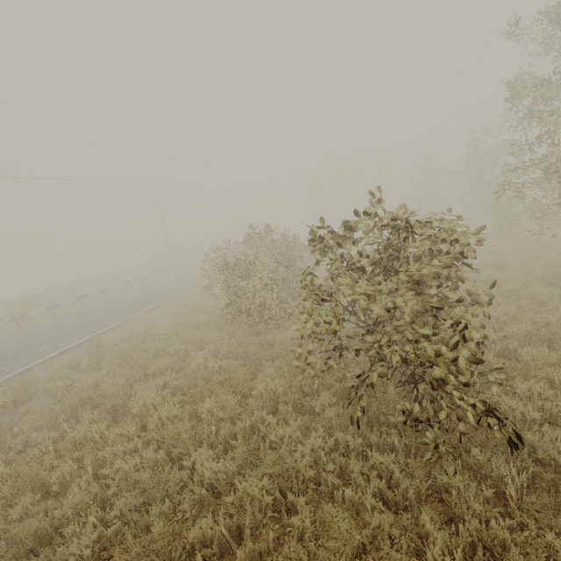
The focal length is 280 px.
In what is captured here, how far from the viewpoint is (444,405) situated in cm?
355

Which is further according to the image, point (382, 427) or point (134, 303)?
point (134, 303)

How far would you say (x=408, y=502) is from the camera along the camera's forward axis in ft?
11.1

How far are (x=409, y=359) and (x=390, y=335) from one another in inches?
15.4

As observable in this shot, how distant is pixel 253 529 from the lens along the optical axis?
11.8 feet

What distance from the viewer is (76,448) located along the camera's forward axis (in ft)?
18.2

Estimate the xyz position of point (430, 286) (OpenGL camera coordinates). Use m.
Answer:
(2.09, -0.08, -3.90)

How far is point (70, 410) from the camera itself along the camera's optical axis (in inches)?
262

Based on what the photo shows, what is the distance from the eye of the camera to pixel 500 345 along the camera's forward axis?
6.32 m

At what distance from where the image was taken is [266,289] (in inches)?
404

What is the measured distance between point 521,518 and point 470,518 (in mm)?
716

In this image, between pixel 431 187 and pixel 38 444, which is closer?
pixel 38 444

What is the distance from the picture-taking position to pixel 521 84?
9.03m

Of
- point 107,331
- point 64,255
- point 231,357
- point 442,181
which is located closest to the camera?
point 231,357

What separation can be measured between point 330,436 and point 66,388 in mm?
8007

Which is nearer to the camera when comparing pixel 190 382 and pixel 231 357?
pixel 190 382

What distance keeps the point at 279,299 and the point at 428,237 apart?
5.88 metres

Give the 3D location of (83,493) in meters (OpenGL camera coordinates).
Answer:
(-2.80, -3.03, -3.99)

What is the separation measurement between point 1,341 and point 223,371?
569 inches

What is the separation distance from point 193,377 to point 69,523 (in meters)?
3.49

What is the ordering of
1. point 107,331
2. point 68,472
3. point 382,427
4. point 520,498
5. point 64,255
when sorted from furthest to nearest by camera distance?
point 64,255 → point 107,331 → point 68,472 → point 382,427 → point 520,498

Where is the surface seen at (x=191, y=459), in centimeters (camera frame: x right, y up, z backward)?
(-139, -280, -438)

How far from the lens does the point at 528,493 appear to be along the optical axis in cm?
345
